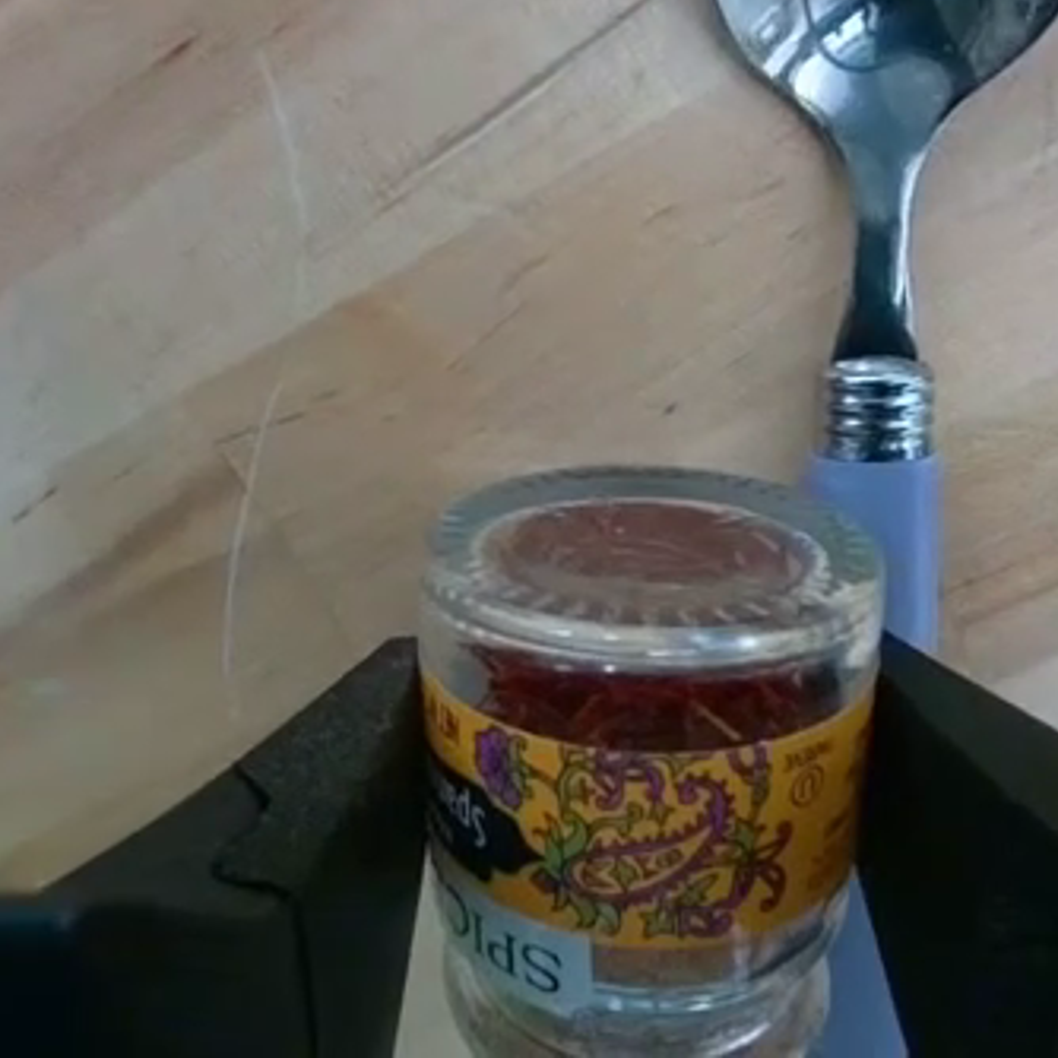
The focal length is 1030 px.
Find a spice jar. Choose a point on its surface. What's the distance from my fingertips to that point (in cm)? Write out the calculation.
Where the fingertips would meet: at (624, 677), depth ~ 11.0 cm
Spice jar: at (650, 600), depth ~ 8.3 cm
Forward = object depth - fingertip depth = 8.3 - 11.0 = -2.7 cm
Right of the fingertips ~ 0.0 cm
Down from the fingertips ~ -1.1 cm
Straight-line distance = sqrt(forward**2 + right**2 + down**2) = sqrt((-2.7)**2 + 0.0**2 + (-1.1)**2) = 2.9 cm
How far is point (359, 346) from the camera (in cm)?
10.6
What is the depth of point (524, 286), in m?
0.104
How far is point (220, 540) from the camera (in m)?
0.112
